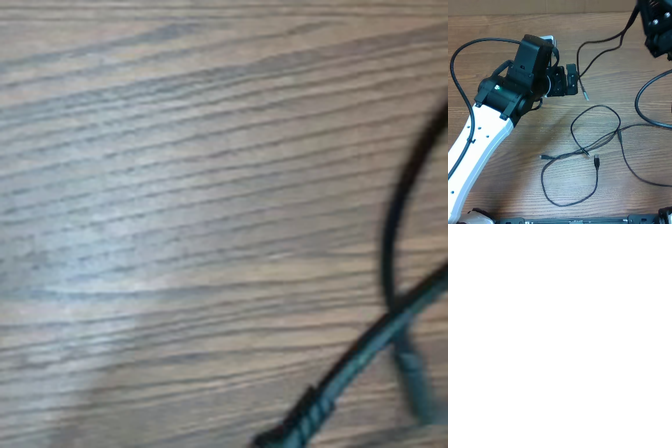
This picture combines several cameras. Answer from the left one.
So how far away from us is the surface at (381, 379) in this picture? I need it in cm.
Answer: around 37.9 cm
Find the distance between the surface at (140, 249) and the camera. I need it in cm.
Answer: around 35.2 cm
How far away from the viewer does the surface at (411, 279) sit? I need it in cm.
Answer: around 39.0 cm
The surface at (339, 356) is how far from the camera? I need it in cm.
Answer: around 37.3 cm
